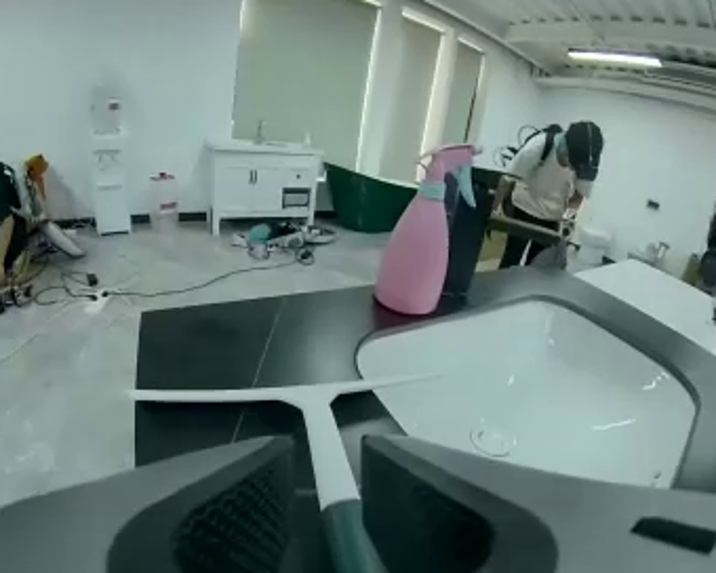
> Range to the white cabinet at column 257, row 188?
8.8 ft
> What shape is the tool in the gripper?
It is T-shaped, with a long thin bar across the top of a handle.
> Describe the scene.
A gripper holds a white squeegee-like tool over a dark countertop with a white sink and a pink spray bottle. Behind it is a white-walled room with tall covered windows, a white cabinet and a dark green bathtub. A person in a dark cap and light shirt is bent over on the right.
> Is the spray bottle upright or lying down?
Standing upright
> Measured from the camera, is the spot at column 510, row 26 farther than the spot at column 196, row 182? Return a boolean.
true
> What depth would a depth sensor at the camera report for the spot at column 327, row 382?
0.9 ft
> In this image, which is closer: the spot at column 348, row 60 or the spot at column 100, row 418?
the spot at column 100, row 418
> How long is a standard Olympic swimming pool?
An Olympic swimming pool is 50 metres long.
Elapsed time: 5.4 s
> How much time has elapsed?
5.4 s
